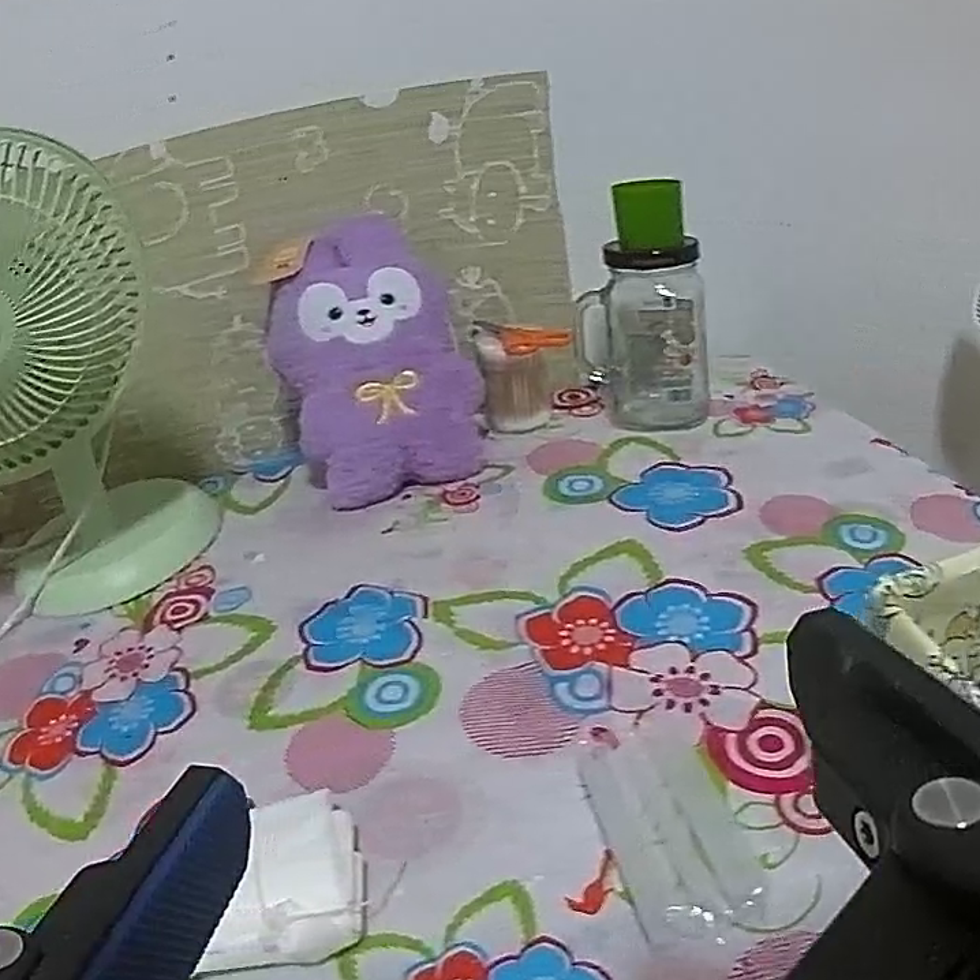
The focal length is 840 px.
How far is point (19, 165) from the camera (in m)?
0.36
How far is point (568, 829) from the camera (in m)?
0.32
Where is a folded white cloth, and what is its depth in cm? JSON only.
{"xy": [295, 874], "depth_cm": 27.9}
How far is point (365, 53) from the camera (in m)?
0.57
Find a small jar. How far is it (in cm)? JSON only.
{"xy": [520, 381], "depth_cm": 65.1}
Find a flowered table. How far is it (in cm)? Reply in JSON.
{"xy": [416, 666], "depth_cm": 42.5}
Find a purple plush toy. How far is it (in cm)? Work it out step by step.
Position in the image: (380, 367)
Endpoints: (286, 388), (456, 331)
Span in the image = √((456 - 286)² + (388 - 331)²) = 179 px
True span ≈ 13.2 cm
Distance = focal length · true span / span in the image = 840 · 13.2 / 179 = 61.9 cm
